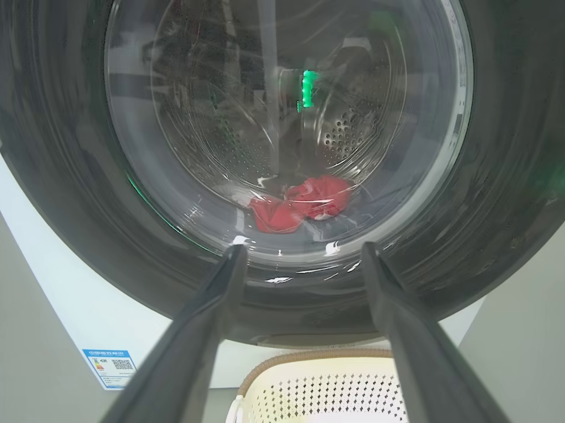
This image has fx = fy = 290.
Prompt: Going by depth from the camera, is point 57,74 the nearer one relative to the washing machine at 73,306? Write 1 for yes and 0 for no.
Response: 1

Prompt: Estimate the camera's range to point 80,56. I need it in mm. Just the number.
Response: 235

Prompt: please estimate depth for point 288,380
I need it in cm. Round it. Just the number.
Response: 42

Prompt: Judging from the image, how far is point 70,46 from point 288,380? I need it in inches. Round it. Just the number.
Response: 18

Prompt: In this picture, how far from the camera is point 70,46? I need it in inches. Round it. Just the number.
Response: 9

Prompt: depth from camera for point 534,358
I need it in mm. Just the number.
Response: 526

